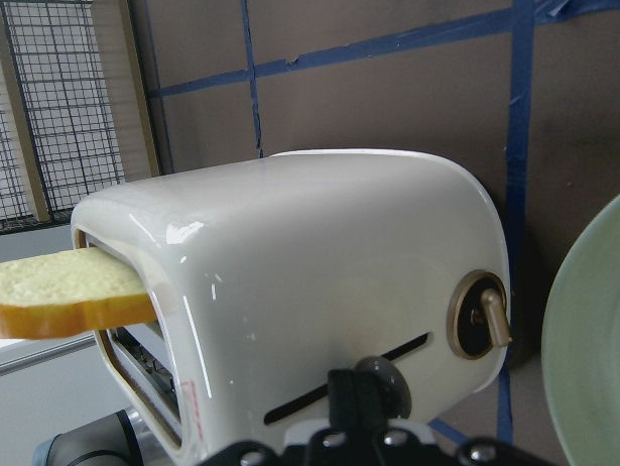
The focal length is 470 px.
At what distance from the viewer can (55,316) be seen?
0.597 ft

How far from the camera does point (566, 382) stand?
19.8 cm

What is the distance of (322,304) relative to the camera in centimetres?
16.8

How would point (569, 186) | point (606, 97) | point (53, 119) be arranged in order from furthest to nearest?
point (53, 119)
point (569, 186)
point (606, 97)

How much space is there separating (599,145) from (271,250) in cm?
13.9

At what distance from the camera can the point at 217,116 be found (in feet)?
1.546

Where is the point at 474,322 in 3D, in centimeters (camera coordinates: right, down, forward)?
(7.2, 3.9, 20.2)

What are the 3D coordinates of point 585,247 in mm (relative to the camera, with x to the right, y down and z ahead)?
(105, 6, 174)

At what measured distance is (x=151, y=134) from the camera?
63.5 centimetres

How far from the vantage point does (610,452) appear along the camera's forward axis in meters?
0.196

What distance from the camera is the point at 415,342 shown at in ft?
0.624

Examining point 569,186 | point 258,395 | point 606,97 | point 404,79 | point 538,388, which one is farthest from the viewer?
point 404,79

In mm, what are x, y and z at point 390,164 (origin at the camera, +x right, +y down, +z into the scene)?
(40, -33, 227)

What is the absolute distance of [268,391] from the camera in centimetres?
15.7

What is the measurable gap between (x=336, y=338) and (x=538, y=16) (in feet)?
0.520

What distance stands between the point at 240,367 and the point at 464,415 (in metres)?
0.187

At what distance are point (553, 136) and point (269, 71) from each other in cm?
23.8

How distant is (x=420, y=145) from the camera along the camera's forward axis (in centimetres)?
26.3

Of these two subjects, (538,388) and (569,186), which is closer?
(569,186)

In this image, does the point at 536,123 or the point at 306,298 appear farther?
the point at 536,123

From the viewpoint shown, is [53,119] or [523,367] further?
[53,119]

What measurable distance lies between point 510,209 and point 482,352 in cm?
7.1

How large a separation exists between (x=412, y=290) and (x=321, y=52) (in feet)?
0.647
